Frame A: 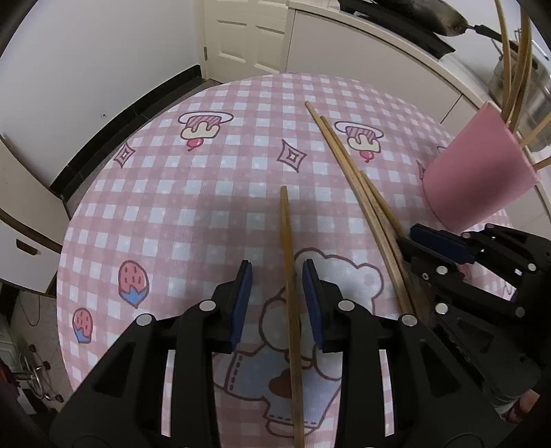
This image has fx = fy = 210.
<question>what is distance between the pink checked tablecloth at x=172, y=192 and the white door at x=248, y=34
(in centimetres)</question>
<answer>120.8 cm</answer>
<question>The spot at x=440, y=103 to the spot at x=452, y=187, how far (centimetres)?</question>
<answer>29.0 cm</answer>
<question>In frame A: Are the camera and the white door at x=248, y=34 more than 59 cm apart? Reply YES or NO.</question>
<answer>YES</answer>
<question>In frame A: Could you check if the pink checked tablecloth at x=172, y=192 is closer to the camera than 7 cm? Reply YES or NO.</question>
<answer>NO</answer>
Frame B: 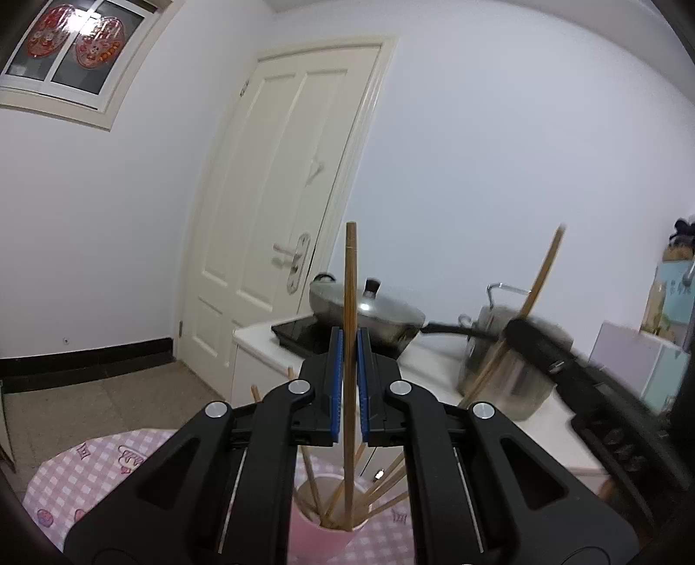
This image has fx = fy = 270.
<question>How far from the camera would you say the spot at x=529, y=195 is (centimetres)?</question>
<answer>75.0 cm</answer>
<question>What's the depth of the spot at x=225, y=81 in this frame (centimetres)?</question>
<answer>122.0 cm</answer>
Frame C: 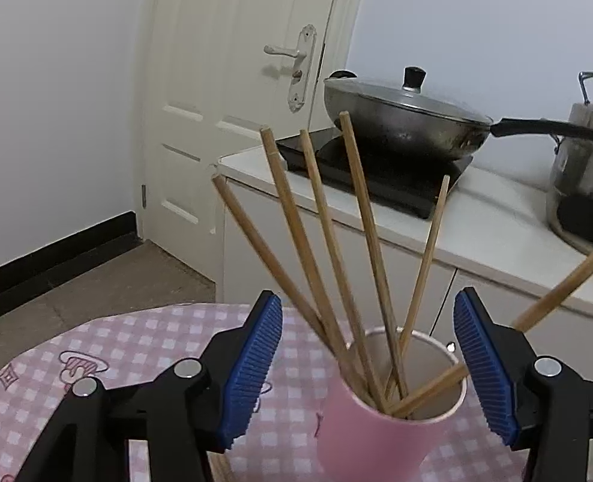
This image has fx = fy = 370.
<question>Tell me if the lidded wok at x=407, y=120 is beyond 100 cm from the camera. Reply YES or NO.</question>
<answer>NO</answer>
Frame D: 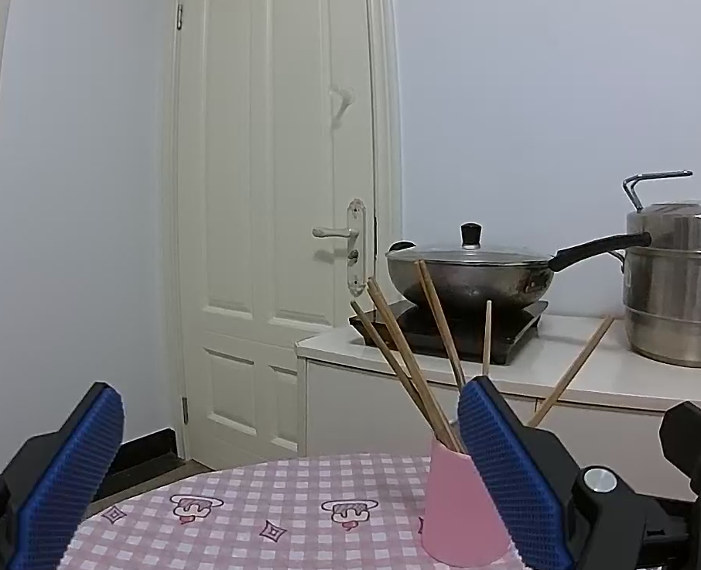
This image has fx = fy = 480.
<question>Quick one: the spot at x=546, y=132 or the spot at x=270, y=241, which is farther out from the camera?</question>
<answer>the spot at x=270, y=241</answer>
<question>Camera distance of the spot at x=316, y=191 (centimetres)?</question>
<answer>132.3 cm</answer>
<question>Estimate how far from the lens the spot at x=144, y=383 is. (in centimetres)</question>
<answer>169.7 cm</answer>
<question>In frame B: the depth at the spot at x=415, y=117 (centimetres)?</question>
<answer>90.3 cm</answer>
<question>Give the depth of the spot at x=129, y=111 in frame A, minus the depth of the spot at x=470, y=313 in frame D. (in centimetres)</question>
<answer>23.7 cm</answer>
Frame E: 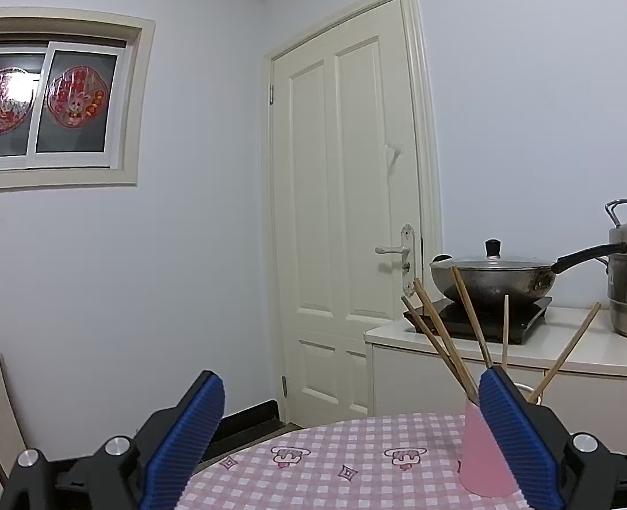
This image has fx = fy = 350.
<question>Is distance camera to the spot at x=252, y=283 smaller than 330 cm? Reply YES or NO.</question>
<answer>YES</answer>
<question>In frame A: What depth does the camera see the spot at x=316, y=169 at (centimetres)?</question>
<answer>16.4 cm</answer>
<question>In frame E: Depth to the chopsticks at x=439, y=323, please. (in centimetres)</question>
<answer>32.5 cm</answer>
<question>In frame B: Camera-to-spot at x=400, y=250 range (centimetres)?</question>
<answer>92.5 cm</answer>
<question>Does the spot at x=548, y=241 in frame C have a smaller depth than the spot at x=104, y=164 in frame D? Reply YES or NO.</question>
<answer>YES</answer>
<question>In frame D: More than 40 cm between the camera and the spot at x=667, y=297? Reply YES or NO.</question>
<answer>YES</answer>
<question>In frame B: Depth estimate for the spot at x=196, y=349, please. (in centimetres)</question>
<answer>136.8 cm</answer>
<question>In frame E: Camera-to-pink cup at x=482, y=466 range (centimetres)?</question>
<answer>28.3 cm</answer>
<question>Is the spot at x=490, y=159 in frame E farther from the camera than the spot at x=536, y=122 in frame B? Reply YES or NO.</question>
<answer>YES</answer>
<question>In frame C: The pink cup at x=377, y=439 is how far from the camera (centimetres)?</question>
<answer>18.5 cm</answer>
